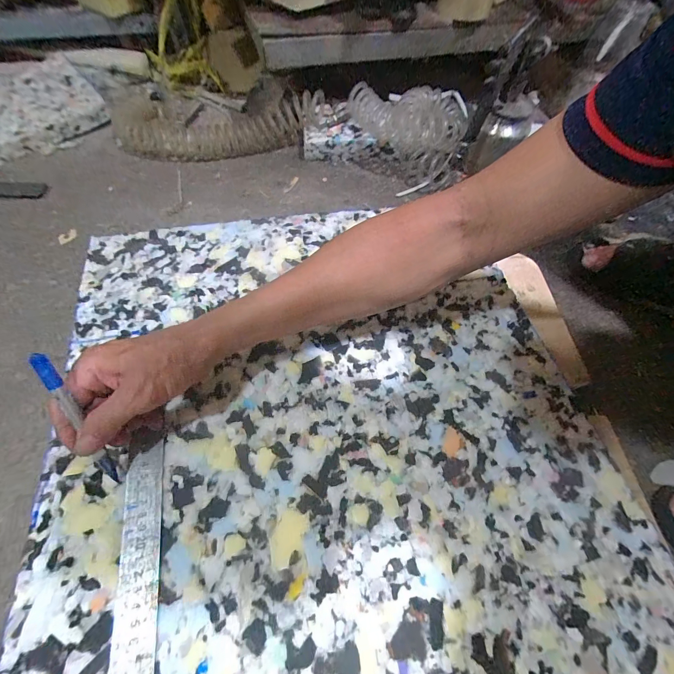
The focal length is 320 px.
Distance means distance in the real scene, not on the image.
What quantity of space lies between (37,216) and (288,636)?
27.81 inches

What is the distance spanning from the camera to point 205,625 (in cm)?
23.4

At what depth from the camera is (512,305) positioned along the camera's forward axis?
0.395m

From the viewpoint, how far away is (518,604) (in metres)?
0.247

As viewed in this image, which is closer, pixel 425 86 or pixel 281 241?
pixel 281 241

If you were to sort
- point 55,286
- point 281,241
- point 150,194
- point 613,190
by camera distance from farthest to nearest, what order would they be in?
point 150,194
point 55,286
point 281,241
point 613,190

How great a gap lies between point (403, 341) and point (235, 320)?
185mm

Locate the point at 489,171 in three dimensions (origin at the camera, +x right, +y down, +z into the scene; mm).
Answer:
(113, -123, 240)

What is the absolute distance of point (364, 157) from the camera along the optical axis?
670 millimetres

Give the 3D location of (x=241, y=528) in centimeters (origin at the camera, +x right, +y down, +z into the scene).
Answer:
(-7.8, 15.6, 26.4)

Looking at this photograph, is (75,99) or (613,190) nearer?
(613,190)

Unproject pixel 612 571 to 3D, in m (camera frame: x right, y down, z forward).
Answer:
(0.224, 0.190, 0.263)

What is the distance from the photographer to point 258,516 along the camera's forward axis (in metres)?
0.268

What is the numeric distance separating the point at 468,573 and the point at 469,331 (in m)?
0.231

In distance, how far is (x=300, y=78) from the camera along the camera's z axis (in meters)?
0.611

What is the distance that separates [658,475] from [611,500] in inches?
6.03

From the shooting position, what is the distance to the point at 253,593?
24.4cm

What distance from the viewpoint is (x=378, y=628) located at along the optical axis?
9.30 inches

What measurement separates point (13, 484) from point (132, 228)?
39.6 centimetres

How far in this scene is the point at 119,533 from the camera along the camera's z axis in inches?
10.23

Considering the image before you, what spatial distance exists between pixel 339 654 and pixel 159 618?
13.2 centimetres

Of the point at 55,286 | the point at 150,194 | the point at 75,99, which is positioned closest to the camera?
the point at 55,286

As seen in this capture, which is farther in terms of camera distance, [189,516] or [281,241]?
[281,241]
